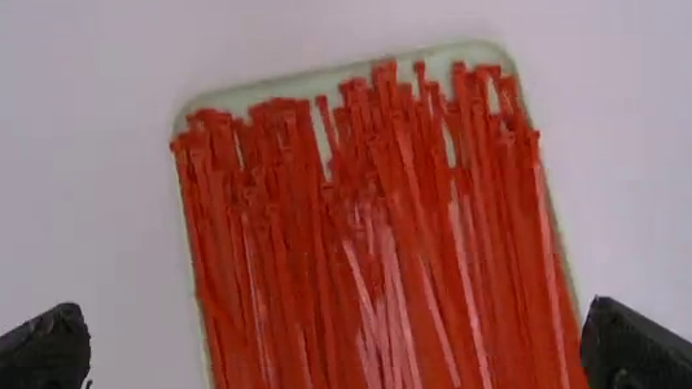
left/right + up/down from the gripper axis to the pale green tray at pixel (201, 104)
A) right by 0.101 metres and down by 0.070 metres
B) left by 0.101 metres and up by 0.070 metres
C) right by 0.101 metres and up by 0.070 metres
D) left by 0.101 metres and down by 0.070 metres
D
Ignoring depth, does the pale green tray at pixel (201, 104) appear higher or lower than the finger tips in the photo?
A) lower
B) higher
B
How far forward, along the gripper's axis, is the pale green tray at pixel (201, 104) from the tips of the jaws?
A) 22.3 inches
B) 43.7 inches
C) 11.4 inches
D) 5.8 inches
C
